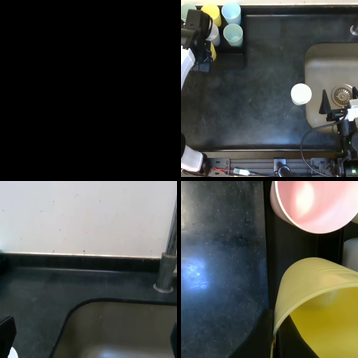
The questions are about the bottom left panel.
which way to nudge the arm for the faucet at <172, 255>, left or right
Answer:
right
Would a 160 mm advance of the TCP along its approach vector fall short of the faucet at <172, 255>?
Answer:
yes
